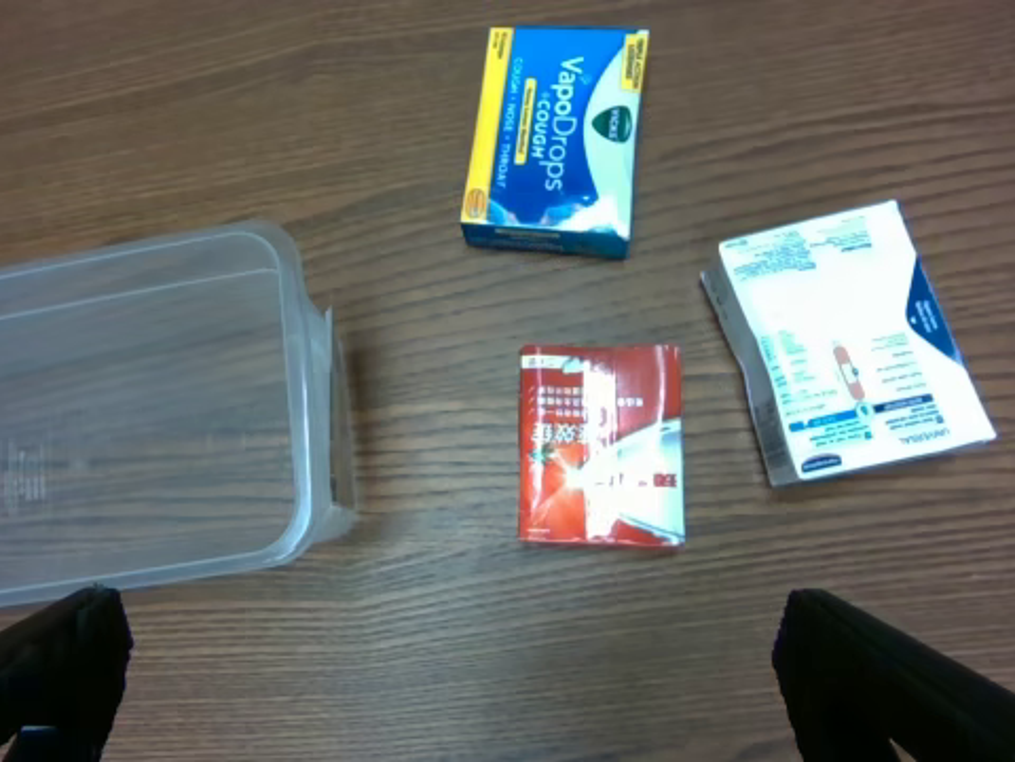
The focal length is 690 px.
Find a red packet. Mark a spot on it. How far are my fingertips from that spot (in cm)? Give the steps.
Where the fingertips would meet: pixel (440, 630), depth ≈ 9.5 cm
Red packet: pixel (601, 392), depth ≈ 30.2 cm
Forward = object depth − fingertip depth = 30.2 − 9.5 = 20.7 cm
Right of the fingertips ≈ 7.0 cm
Down from the fingertips ≈ -2.8 cm
Straight-line distance = √(forward² + right² + down²) = √(20.7² + 7.0² + (-2.8)²) = 22.0 cm
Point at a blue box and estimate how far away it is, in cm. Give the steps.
Location: (548, 191)
Edge pixels: (477, 130), (635, 145)
Span in the image = √((635 − 477)² + (145 − 130)²) = 159 px
True span ≈ 7.7 cm
Depth = focal length × true span / span in the image = 690 × 7.7 / 159 = 33.4 cm
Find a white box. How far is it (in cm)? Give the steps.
Location: (863, 398)
Edge pixels: (804, 222), (884, 463)
Span in the image = √((884 − 804)² + (463 − 222)²) = 254 px
True span ≈ 10.7 cm
Depth = focal length × true span / span in the image = 690 × 10.7 / 254 = 29.1 cm
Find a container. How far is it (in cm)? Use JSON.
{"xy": [60, 420], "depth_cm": 37.2}
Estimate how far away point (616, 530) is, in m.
0.288
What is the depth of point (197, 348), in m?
0.369
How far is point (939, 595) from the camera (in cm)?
29.1
